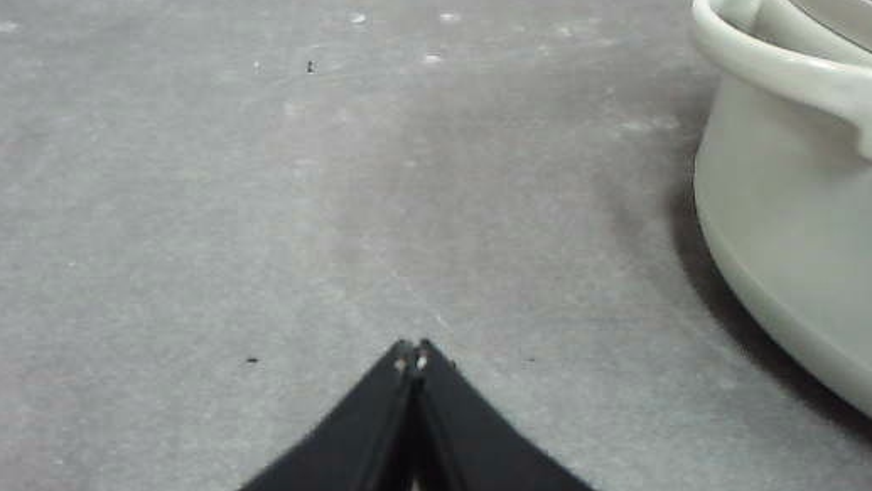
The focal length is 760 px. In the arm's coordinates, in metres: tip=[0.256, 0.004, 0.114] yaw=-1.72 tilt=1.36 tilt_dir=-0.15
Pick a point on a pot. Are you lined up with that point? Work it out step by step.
Pot: pixel (817, 159)
Where the gripper would land if lowered straight down: below the image
Gap right in the image ≈ 0.117 m
Gap up in the image ≈ 0.096 m
Image right, in the arm's axes = (cos(yaw), sin(yaw)) = (cos(-1.72), sin(-1.72)) = (-0.149, -0.989)
Image up, in the arm's axes = (-sin(yaw), cos(yaw)) = (0.989, -0.149)
Move = gap right × image right + gap up × image up = 0.117 × (-0.149, -0.989) + 0.096 × (0.989, -0.149) = (0.078, -0.130) m
Target = tip + move = (0.256, 0.004) + (0.078, -0.130) = (0.334, -0.126) m
Distance to move = √(0.078² + (-0.130)²) = 0.152 m
Lined up (within 0.02 m)? 0.152 ≥ 0.02, so no
